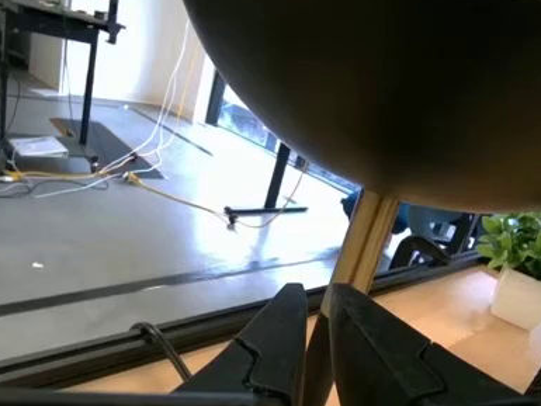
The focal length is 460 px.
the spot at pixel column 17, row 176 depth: 110 in.
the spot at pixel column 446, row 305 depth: 23 in.
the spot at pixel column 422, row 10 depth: 3 in.
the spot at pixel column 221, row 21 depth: 4 in.
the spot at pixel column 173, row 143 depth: 173 in.
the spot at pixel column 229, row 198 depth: 135 in.
